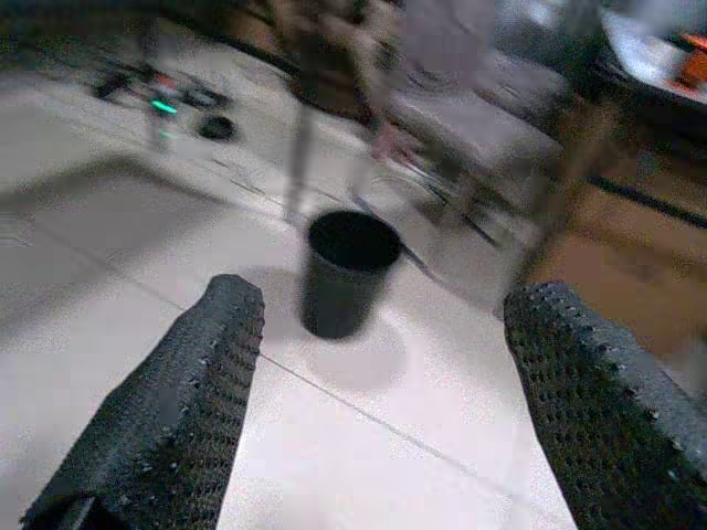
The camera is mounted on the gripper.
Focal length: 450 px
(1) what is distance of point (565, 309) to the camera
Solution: ~3.2 inches.
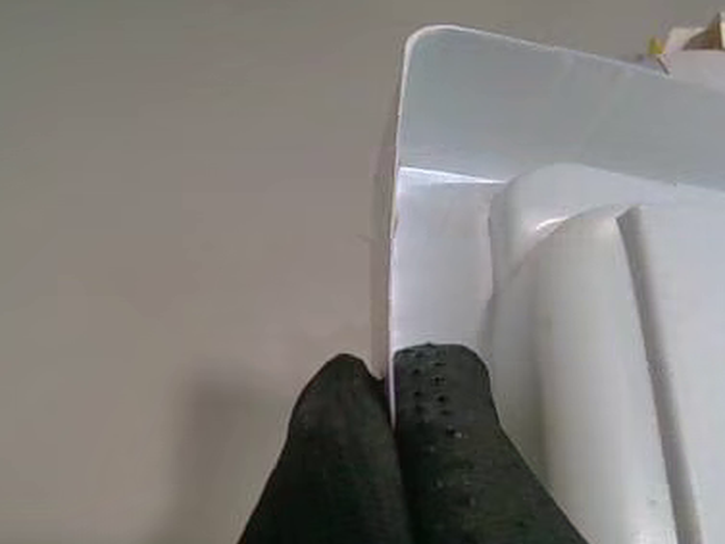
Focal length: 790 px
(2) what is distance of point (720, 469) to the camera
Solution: ~3.8 inches.
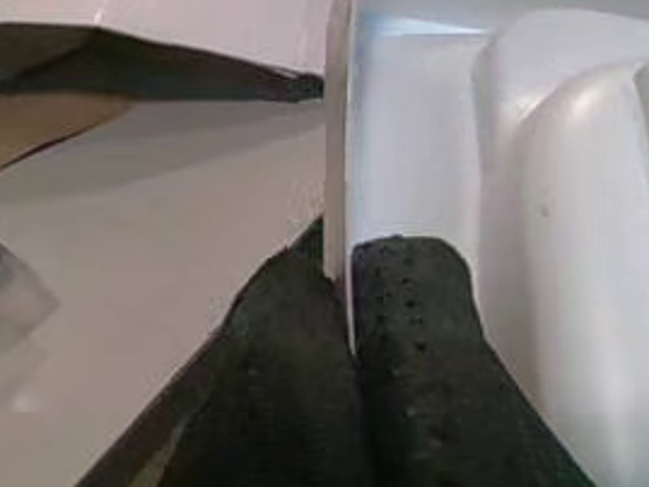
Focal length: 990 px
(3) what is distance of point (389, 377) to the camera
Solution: ~2.9 inches.
